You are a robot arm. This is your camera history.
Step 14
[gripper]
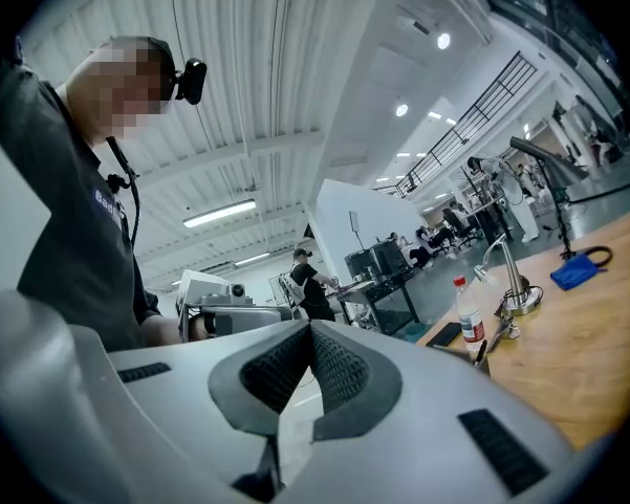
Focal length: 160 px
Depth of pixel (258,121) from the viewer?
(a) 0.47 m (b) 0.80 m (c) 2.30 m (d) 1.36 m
(d)
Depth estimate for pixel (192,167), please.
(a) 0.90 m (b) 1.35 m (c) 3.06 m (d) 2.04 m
(b)
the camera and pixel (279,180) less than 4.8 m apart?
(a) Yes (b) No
(a)
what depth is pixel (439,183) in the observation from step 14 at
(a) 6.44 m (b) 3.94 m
(b)
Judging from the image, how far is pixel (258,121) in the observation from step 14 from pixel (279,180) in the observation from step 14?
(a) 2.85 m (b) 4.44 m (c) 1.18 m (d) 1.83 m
(c)
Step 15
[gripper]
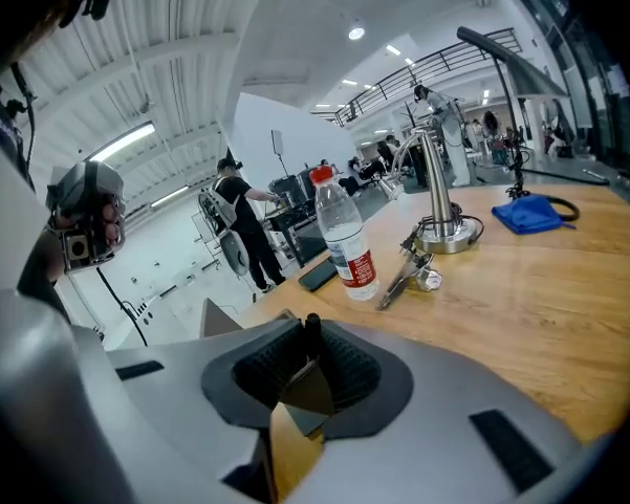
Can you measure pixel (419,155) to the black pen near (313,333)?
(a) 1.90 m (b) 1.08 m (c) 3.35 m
(c)
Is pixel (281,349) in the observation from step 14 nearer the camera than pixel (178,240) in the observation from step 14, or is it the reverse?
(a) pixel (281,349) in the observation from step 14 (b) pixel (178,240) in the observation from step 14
(a)
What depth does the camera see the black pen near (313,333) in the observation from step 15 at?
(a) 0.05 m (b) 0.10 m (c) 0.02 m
(b)
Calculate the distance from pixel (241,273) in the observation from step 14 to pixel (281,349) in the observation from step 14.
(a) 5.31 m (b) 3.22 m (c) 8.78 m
(a)
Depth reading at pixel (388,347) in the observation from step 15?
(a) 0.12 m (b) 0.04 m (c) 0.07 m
(c)
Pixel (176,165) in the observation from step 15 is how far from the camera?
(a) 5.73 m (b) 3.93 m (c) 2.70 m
(c)
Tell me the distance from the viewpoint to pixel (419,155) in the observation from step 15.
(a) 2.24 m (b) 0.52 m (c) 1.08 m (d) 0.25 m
(a)
